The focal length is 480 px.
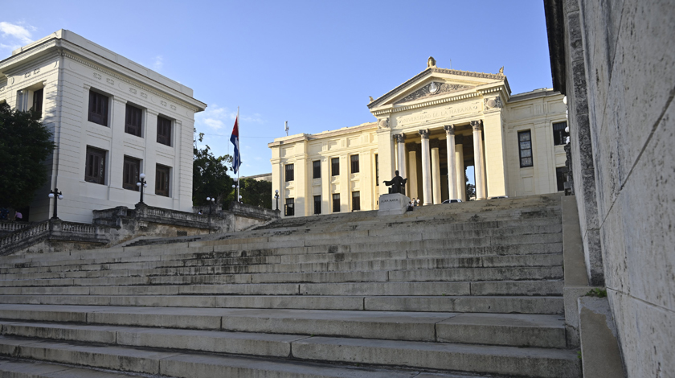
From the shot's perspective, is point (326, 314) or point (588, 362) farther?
point (326, 314)

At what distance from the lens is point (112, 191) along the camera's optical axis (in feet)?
96.5

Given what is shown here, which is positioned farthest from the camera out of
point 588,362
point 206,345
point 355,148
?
point 355,148

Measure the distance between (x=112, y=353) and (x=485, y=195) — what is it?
118 feet

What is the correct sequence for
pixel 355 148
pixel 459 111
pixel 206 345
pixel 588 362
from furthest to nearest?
pixel 355 148 → pixel 459 111 → pixel 206 345 → pixel 588 362

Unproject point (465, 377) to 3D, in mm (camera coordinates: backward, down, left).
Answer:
(-3906, 1543, -1049)

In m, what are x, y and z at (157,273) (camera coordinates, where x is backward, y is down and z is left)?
(-11.08, 1.97, 4.17)

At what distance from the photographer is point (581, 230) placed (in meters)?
6.36

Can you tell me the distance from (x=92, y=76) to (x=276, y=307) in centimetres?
2738

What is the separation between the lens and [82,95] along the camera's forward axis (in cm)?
2828

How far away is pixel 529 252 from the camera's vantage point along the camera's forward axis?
7648mm

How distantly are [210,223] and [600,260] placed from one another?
24569 millimetres

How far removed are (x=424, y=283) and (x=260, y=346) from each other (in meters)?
2.68

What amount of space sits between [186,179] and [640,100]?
35.6m

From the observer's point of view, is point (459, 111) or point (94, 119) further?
point (459, 111)

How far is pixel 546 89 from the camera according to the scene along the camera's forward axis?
39.8m

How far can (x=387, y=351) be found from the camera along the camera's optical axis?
14.5 ft

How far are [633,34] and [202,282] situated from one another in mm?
9369

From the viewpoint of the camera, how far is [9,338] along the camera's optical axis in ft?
24.3

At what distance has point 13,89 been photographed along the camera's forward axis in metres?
29.3

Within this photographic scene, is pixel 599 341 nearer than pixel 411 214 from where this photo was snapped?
Yes

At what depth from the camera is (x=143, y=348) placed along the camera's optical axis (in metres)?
5.91

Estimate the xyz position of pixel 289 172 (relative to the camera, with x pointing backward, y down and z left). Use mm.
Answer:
(-49938, -1724, 5004)
